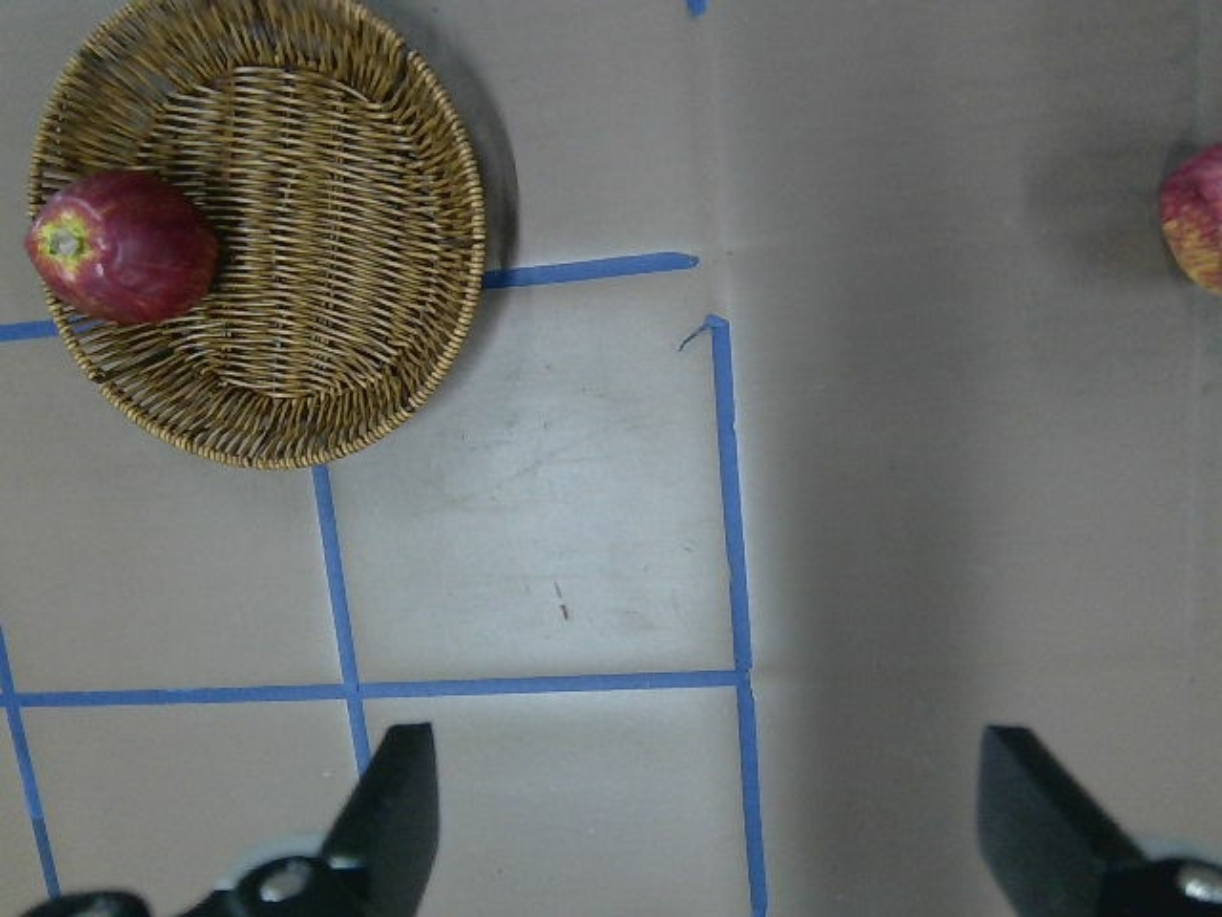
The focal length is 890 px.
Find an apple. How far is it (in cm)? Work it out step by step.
Position in the image: (121, 247)
Edges: (70, 303), (180, 192)
Size in the image = √((180 - 70)² + (303 - 192)²) = 156 px
Real size ≈ 7.8 cm
Distance from the camera = focal length · real size / size in the image = 890 · 7.8 / 156 = 44.5 cm
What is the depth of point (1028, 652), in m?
0.490
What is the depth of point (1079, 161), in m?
0.439
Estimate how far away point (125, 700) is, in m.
0.568
